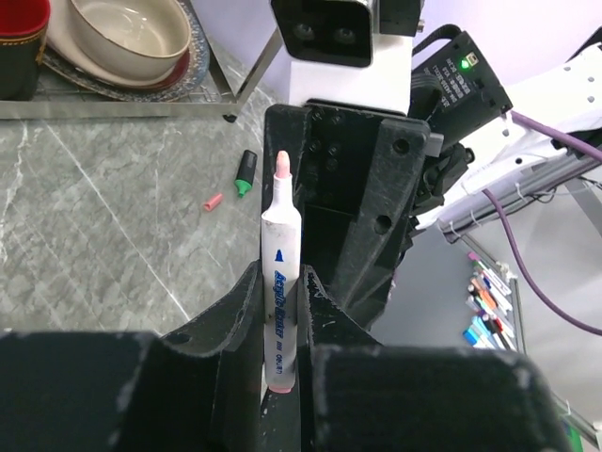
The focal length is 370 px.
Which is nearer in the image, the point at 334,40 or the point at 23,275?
the point at 334,40

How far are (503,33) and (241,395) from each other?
0.726 m

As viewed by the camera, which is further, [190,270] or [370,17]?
[190,270]

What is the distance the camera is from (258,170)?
60.0 centimetres

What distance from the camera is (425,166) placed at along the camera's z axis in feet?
0.914

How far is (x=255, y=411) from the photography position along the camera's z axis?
103 millimetres

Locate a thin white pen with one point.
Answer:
[279,245]

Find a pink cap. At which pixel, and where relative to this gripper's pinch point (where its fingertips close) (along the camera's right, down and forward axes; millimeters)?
(213, 201), offset (-112, -54, 359)

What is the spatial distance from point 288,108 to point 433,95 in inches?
3.97

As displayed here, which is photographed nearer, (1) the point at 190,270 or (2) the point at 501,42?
(1) the point at 190,270

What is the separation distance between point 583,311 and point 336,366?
1351mm

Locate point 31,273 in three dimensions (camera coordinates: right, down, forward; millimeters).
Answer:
(-258, 43, 350)

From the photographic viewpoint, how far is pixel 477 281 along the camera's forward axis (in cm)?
83.3

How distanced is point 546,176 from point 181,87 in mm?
691

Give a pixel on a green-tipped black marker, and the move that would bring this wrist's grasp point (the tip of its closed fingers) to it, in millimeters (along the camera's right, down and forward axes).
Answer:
(245, 171), offset (-76, -104, 412)

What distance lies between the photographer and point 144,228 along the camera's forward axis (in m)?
0.440

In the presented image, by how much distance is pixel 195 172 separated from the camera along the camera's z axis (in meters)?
0.523

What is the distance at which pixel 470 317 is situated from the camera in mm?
763

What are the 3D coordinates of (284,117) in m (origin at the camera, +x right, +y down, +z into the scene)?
(-0.007, -0.049, 0.164)

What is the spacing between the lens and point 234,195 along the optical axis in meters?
0.547
